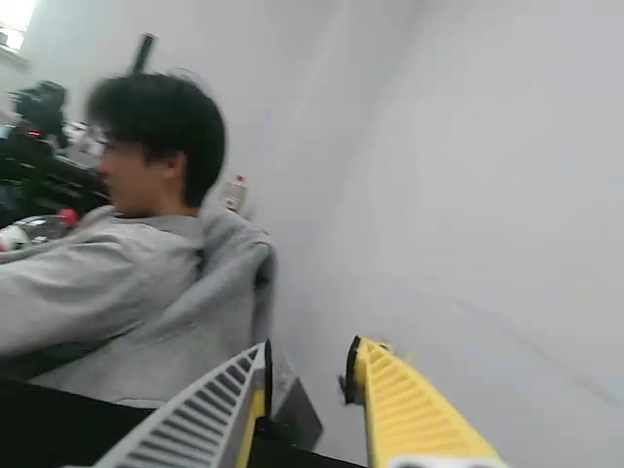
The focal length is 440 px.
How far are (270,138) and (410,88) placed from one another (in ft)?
2.421

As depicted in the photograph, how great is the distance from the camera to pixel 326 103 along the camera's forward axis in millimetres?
1685

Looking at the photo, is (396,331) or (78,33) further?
(78,33)

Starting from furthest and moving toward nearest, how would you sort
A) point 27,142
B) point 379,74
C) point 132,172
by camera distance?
point 379,74
point 27,142
point 132,172

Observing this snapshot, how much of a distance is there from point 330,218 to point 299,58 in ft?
2.540

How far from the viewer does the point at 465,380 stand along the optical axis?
2.825 ft

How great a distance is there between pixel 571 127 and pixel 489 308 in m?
0.383

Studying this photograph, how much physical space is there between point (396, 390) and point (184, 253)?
0.575m

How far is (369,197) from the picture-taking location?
1.371 metres

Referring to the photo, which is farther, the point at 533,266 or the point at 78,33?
the point at 78,33

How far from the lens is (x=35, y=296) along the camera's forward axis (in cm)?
55.8

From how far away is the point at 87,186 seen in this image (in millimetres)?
1058

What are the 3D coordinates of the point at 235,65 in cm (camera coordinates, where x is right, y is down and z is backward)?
(-28.1, -69.8, -186.9)

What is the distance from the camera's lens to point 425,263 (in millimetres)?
1067

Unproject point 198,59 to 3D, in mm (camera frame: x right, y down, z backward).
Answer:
(-434, -717, -1857)

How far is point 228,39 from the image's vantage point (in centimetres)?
184.4

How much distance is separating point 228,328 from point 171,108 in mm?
340

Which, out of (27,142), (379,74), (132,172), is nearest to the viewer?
(132,172)

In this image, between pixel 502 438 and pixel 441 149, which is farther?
pixel 441 149

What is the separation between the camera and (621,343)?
25.06 inches

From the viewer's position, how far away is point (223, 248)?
2.344ft

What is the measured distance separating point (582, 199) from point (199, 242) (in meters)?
0.663

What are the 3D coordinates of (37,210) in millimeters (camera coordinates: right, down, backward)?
(-614, -50, -1031)
